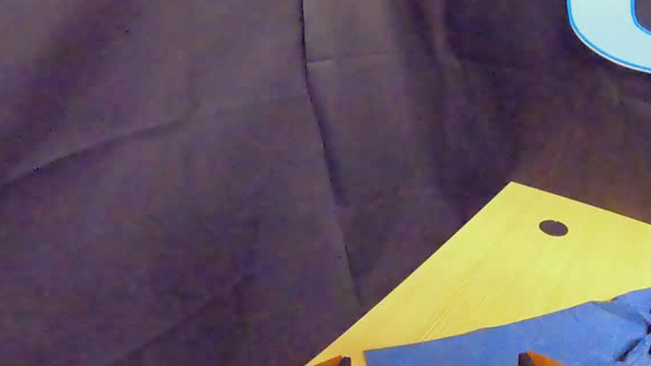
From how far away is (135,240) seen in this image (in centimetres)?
55.0

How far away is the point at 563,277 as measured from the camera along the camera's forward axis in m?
0.40

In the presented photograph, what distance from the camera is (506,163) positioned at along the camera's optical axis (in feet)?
2.17

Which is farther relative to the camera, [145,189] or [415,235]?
[415,235]

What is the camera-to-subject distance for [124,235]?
0.54 meters

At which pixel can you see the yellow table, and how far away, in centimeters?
(489,269), 45.3 centimeters

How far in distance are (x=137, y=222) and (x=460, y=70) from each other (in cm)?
65.3

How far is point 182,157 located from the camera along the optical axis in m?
0.58

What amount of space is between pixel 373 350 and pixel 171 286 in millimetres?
419

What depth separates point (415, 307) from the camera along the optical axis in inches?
16.25

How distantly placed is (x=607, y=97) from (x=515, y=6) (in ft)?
0.80

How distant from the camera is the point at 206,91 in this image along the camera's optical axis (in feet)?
1.88

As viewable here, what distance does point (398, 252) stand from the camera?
85.6cm

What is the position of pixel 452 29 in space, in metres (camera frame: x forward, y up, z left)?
(0.619, 0.346, -0.217)

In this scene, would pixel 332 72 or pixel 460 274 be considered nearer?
pixel 460 274

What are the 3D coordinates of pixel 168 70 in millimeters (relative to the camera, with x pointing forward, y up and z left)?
(529, 208, 265)

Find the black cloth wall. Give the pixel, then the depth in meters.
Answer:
(159, 156), 0.558 meters

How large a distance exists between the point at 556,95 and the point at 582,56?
0.316 feet
